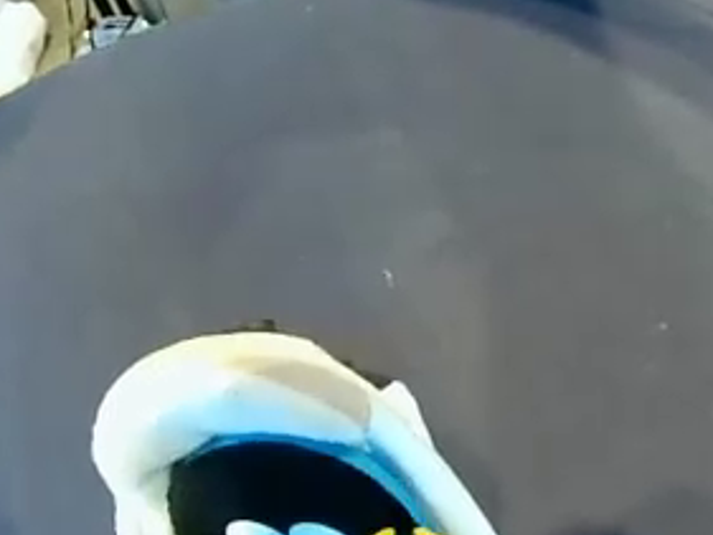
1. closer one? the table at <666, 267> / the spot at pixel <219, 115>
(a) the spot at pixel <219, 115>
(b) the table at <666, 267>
b
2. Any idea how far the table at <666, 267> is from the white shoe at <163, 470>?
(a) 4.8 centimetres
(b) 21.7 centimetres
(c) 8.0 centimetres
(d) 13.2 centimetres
b
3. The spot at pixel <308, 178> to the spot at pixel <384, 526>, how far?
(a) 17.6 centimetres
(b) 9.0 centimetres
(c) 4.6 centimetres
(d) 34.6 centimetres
a
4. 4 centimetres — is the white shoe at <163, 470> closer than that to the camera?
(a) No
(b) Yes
a
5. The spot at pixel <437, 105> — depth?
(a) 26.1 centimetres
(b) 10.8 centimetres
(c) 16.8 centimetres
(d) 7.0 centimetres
a
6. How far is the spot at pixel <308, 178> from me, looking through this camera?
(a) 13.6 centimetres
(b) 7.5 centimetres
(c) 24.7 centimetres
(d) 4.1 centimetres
c
